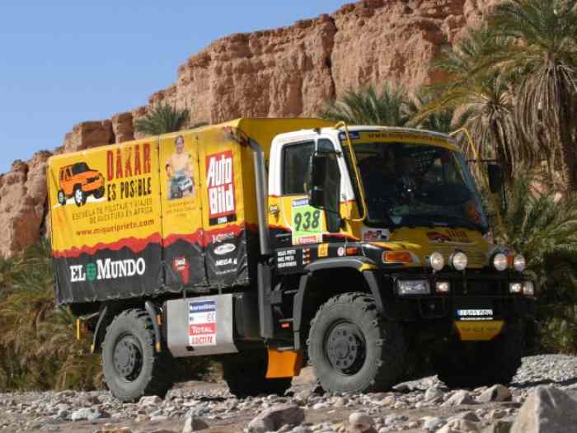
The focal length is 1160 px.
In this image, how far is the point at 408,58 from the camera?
7156cm

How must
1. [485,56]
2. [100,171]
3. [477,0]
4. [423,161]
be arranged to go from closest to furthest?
[423,161] → [100,171] → [485,56] → [477,0]

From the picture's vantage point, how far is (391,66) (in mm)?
72438

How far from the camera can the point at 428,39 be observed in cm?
7162

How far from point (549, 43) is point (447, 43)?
40.3 metres

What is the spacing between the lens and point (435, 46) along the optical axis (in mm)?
71000

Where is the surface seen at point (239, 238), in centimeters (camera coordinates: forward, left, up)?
(1427, 60, -27)

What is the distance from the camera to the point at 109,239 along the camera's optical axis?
53.8 feet

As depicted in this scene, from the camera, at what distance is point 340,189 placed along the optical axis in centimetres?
1302

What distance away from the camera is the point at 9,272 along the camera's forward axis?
153 ft

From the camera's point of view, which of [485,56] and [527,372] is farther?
[485,56]

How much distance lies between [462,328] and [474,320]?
233mm

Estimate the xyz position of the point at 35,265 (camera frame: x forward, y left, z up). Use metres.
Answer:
(41.72, 9.10, -1.78)

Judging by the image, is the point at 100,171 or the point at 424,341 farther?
the point at 100,171

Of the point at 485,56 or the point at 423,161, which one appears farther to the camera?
the point at 485,56

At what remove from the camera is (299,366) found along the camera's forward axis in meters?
14.0

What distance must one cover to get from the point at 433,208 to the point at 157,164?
4.12 meters

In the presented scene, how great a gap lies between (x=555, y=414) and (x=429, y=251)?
659 centimetres

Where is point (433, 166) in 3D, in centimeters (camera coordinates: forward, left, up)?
(1386, -174, 60)

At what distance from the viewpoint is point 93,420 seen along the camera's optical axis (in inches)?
489

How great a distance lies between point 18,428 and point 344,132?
4.81 m

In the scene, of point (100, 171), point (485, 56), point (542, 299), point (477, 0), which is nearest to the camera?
point (100, 171)

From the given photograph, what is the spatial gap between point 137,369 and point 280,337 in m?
2.91
